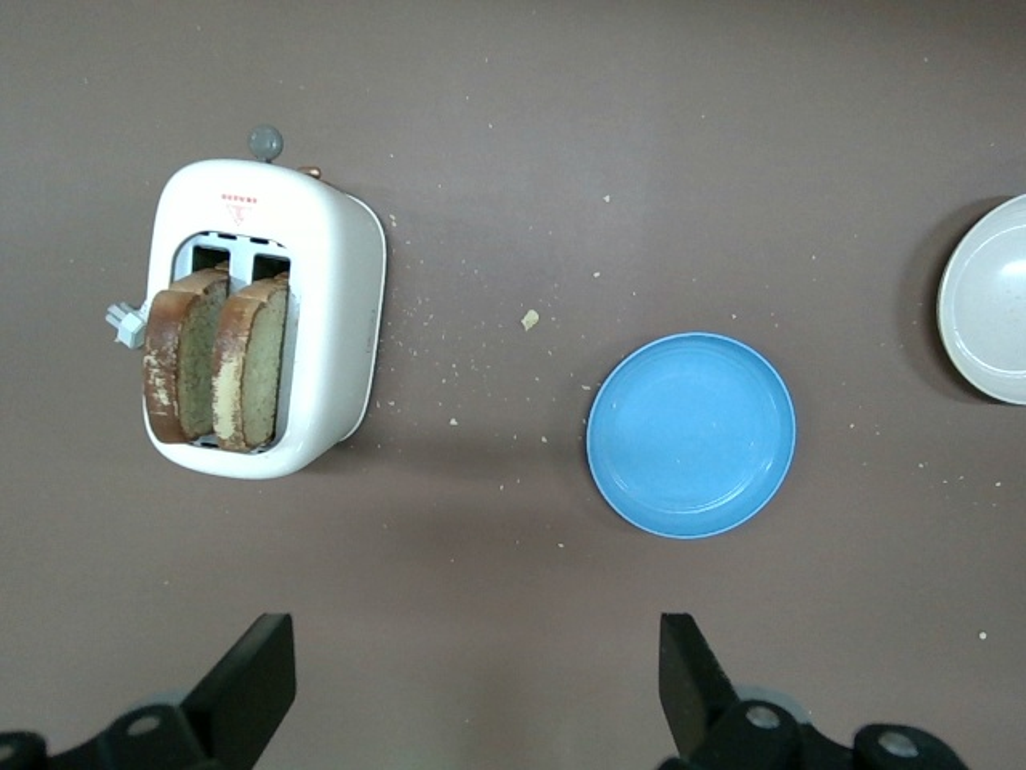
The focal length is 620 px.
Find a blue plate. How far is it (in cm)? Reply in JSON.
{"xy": [693, 417], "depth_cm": 59.9}
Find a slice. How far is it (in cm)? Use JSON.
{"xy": [186, 308], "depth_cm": 36.7}
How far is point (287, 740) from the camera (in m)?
0.651
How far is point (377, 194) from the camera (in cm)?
56.8
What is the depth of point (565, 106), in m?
0.558
